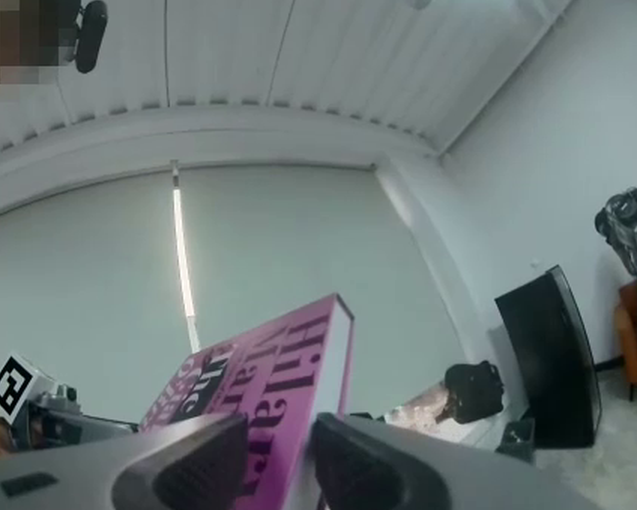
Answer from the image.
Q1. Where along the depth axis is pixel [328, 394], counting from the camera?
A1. Approx. 0.11 meters

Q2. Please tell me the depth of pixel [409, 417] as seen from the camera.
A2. Approx. 1.22 meters

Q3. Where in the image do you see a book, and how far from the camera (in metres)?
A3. [272, 393], 0.11 meters

